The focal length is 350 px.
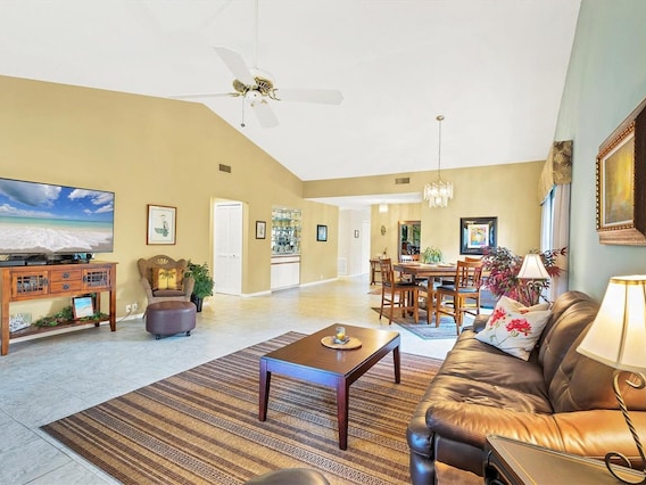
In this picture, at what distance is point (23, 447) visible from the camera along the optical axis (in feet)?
6.63

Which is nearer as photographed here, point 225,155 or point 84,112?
point 84,112

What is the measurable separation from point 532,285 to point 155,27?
16.3 ft

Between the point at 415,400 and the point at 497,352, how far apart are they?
2.38 feet

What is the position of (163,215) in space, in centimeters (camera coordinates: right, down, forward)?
(-261, -43, 557)

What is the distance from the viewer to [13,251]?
3.81m

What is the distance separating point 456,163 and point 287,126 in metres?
3.45

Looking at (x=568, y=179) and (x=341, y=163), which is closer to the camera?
(x=568, y=179)

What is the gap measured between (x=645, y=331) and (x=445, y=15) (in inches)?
134

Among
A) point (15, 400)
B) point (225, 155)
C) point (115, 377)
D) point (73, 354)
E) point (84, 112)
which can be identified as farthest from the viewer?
point (225, 155)

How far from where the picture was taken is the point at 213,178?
6.43 m

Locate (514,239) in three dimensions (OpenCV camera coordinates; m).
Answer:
(3.68, -0.05, 6.93)

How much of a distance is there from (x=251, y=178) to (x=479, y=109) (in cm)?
437

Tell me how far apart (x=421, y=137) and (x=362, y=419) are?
5.16 metres

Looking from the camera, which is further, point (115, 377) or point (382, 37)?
point (382, 37)

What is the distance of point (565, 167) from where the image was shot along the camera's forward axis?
3.88m

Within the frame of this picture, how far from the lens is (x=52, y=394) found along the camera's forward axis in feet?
8.89

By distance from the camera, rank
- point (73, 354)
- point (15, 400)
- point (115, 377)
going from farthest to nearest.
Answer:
point (73, 354), point (115, 377), point (15, 400)

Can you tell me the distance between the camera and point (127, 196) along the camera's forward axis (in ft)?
16.6

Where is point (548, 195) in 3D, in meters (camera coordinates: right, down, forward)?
(3.50, -0.73, 5.62)

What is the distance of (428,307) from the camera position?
5.36 m

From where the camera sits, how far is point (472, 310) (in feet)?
20.2

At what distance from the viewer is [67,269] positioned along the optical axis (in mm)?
4021
